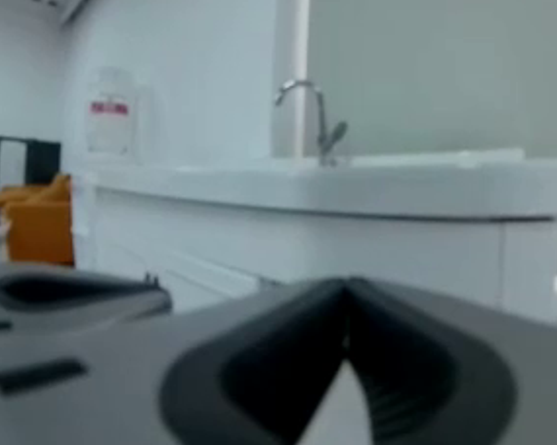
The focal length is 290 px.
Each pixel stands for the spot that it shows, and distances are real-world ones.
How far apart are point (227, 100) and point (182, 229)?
2.496 feet

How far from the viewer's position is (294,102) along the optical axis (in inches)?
41.02

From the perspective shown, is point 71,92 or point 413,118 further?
point 71,92

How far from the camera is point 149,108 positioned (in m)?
1.538

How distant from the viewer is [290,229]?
36.9 centimetres

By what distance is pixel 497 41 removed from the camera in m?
0.590

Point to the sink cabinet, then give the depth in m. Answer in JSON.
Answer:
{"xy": [360, 200], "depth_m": 0.292}

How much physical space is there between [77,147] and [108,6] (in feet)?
4.351

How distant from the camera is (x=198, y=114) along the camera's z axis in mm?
1235

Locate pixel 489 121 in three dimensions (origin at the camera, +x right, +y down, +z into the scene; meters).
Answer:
(0.600, -0.262, 0.668)

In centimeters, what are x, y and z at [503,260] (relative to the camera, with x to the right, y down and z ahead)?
(19.5, 4.5, 22.2)

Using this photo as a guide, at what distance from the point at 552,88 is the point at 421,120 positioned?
0.406 m

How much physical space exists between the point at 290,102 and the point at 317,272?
83.7cm

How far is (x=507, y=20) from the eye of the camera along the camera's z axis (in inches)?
21.74

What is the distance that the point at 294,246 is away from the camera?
370 mm

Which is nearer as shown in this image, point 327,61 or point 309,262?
point 309,262

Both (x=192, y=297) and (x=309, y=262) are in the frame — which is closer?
(x=309, y=262)

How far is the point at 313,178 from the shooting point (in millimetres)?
319
